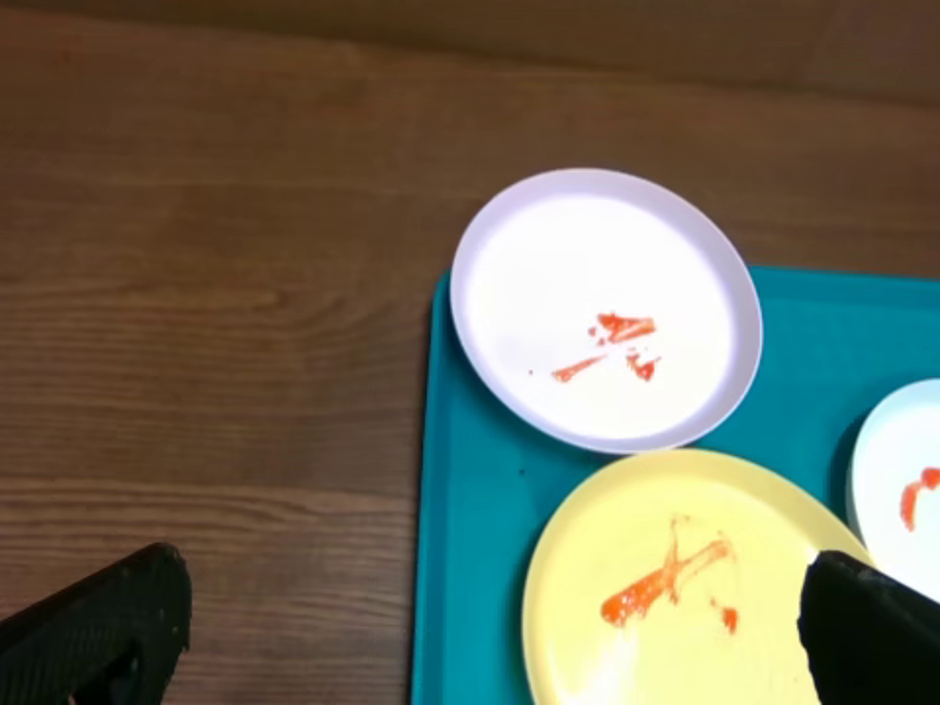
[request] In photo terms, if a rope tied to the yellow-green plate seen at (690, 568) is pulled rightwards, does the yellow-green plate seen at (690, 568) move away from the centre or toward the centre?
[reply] Away from the centre
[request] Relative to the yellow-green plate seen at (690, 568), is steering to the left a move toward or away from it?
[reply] Away from
